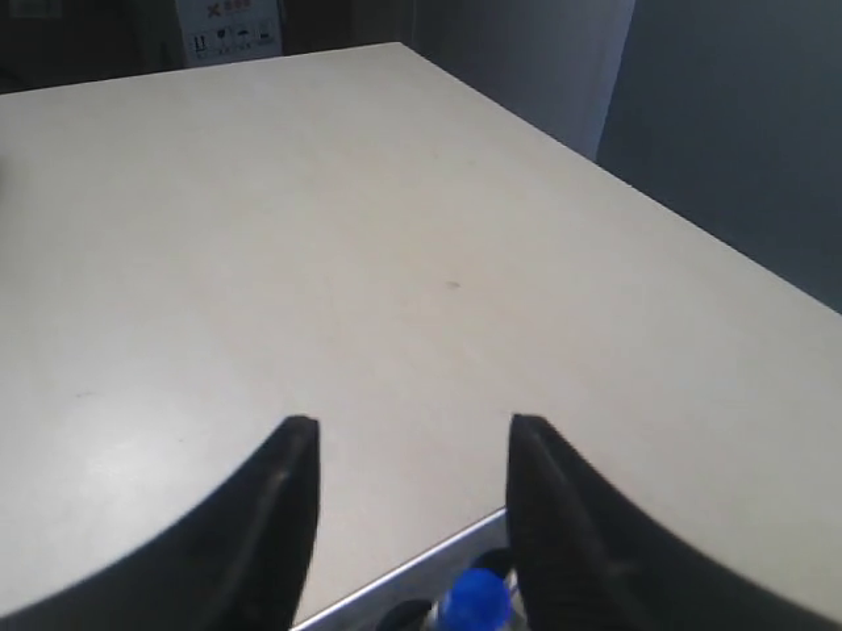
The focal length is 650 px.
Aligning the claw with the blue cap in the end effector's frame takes 0.5 in to the right and 1.1 in down.
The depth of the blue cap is 4.9 in.
